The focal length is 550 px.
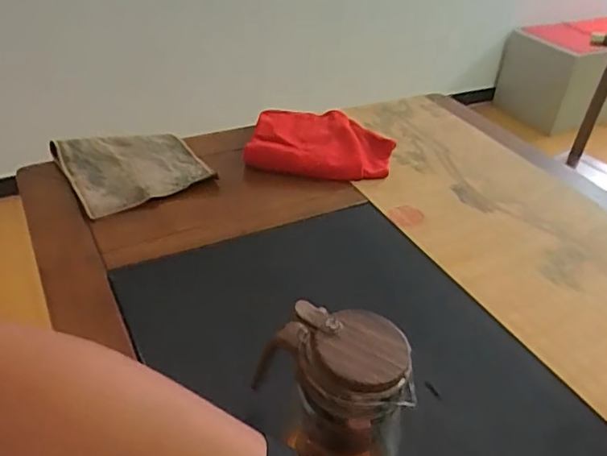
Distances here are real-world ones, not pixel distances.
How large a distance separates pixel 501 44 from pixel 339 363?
2629 mm

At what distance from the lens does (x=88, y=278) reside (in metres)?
0.617

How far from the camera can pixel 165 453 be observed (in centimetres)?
28.3

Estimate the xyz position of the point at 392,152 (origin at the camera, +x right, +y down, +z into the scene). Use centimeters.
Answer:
(14.0, -11.9, 87.1)

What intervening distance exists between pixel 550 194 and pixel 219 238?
49.2 centimetres

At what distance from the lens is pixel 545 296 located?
64.9cm

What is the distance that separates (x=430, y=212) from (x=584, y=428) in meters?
0.345

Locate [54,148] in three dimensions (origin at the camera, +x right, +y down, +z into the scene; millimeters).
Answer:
(-360, -115, 798)

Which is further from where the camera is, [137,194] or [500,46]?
[500,46]

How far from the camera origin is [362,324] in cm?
41.2

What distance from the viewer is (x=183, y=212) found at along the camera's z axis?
735 millimetres

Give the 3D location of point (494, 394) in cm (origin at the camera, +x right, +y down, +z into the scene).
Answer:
(18.6, 16.2, 53.8)

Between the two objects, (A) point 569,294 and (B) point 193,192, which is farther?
(B) point 193,192

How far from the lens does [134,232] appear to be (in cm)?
71.0

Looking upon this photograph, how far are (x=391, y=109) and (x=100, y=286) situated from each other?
0.669 metres

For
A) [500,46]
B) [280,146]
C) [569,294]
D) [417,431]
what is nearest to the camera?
[417,431]

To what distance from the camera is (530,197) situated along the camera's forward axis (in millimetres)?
806

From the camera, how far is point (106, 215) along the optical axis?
2.353ft

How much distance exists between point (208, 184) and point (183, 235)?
116 mm

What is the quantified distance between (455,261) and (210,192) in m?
0.340

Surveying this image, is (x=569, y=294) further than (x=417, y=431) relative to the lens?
Yes

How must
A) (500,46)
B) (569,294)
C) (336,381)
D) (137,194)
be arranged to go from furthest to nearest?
(500,46) → (137,194) → (569,294) → (336,381)

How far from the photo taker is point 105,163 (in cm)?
81.0
